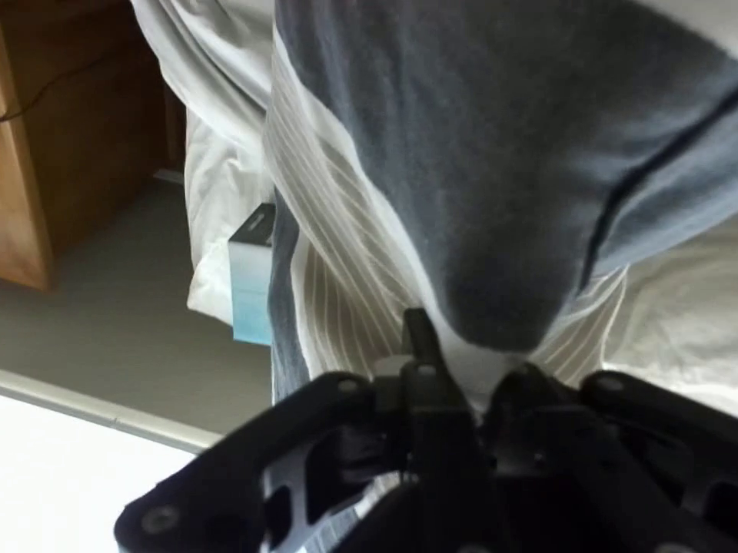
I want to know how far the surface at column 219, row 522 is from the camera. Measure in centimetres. 8.4 cm
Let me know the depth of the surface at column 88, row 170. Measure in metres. 1.011 m
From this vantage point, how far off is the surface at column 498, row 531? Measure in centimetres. 7.4 cm
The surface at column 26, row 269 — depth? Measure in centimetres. 90.9 cm
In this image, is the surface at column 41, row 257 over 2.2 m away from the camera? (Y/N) N
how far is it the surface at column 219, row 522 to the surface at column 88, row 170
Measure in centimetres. 107.4 cm
